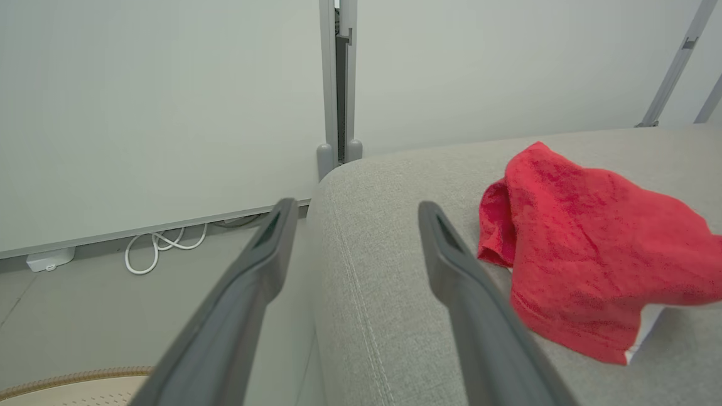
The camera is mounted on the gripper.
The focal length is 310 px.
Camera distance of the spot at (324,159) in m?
roughly 0.792 metres
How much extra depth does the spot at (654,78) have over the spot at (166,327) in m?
roughly 0.303 metres
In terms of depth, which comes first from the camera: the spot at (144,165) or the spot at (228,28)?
the spot at (228,28)
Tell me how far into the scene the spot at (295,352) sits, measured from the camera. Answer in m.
roughly 0.597 metres
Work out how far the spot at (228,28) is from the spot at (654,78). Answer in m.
roughly 1.253 metres
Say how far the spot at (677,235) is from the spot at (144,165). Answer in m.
roughly 0.840 metres
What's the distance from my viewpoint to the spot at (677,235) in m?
roughly 0.192 metres
